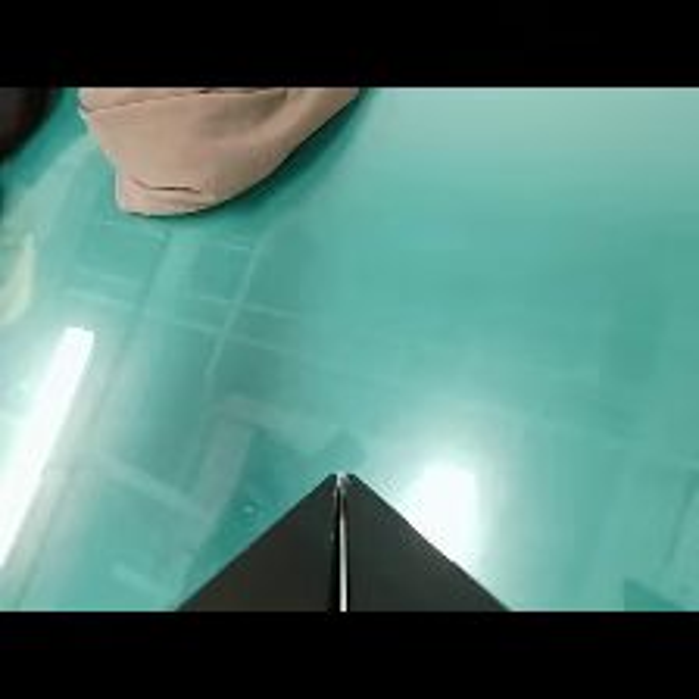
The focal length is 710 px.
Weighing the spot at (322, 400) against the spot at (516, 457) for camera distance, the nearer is the spot at (516, 457).
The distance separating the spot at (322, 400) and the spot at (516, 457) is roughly 13.5 centimeters.
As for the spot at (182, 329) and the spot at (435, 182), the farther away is the spot at (182, 329).
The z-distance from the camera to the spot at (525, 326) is 43.5 centimeters.
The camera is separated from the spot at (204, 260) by 57.0 centimeters.
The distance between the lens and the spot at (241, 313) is 53.9 centimeters.
